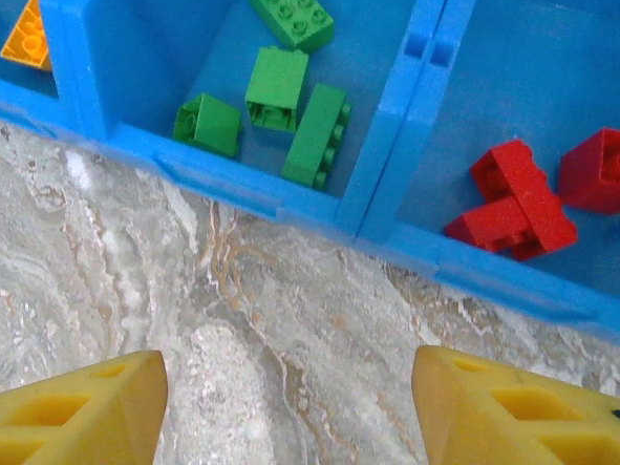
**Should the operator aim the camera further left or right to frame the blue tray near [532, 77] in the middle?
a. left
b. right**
b.

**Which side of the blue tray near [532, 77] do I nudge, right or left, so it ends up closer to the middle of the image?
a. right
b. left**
a.

